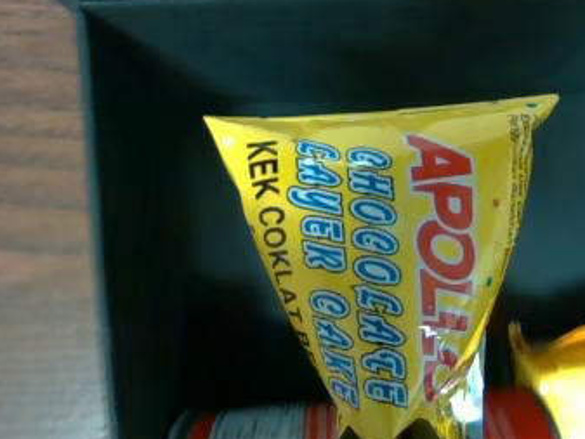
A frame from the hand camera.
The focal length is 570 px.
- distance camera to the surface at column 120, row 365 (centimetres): 13
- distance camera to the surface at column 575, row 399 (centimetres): 16
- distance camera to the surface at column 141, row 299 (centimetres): 15
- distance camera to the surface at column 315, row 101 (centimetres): 19
